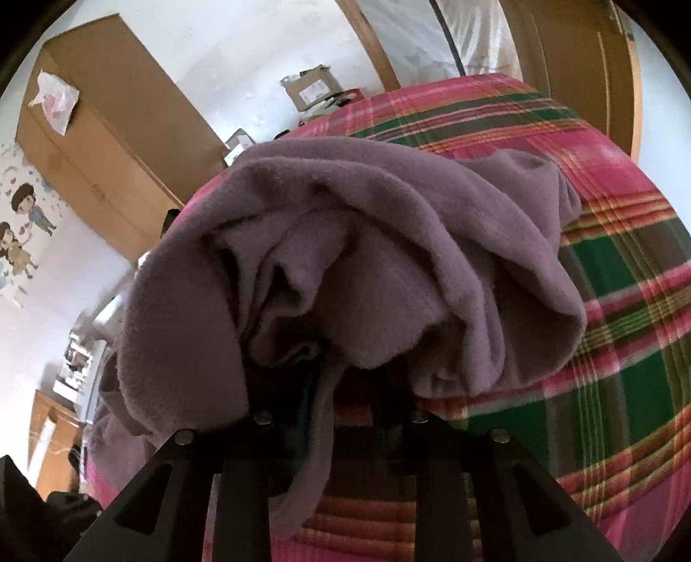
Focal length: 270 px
Query: Can you measure the garment near (346,260) to the spot at (231,367), in cm?
Result: 5.0 cm
Query: Camera-wise, the spot at (208,126) or the spot at (385,197), which is closer?
Result: the spot at (385,197)
Query: what depth is the garment near (346,260) at
In cm, please.
Result: 8.2 cm
